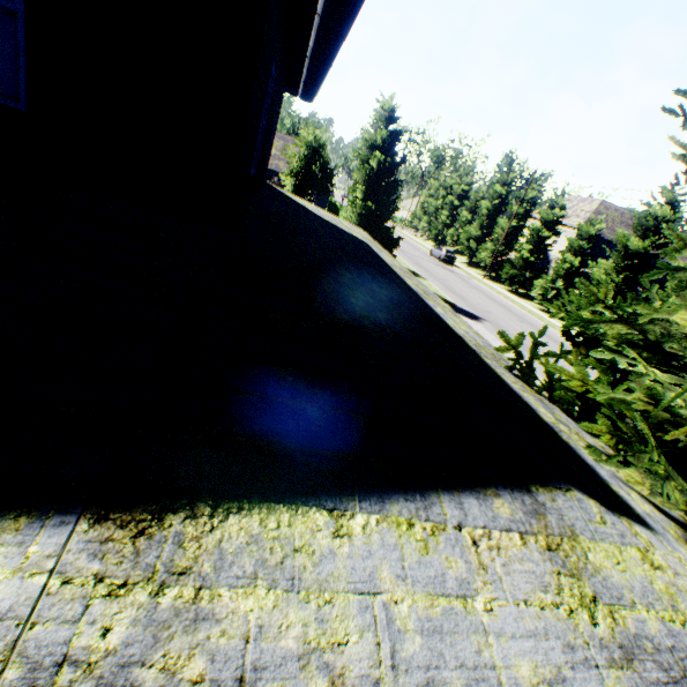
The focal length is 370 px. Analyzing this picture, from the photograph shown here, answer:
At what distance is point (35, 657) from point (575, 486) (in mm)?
3271

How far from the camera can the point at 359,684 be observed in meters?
1.43

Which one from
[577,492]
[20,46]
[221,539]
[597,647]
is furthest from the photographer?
[20,46]

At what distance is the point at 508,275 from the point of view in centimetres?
3959

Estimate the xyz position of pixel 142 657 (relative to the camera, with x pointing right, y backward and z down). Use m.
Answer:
(-0.71, -1.27, 1.10)

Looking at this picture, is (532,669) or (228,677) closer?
(228,677)

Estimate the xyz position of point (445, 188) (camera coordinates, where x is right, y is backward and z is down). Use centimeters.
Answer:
(1675, -6182, -2570)

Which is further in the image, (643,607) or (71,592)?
(643,607)

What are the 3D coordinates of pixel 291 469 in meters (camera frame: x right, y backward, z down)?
(-0.30, -2.08, 0.71)

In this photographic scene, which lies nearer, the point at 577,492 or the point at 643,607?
the point at 643,607

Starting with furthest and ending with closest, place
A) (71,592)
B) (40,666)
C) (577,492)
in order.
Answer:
(577,492) → (71,592) → (40,666)

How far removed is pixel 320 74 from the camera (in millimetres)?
8779

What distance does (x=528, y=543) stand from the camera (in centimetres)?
224

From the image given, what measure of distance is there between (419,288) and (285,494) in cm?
812

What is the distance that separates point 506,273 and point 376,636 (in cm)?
4441

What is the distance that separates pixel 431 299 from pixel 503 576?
23.1 feet

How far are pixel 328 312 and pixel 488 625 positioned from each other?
261 centimetres

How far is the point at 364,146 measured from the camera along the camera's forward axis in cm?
2375

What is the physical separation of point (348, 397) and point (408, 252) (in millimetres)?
43301

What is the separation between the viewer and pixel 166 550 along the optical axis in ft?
5.10

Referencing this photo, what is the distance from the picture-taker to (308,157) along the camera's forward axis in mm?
27897

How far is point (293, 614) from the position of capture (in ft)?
5.02

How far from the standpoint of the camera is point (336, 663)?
145 centimetres
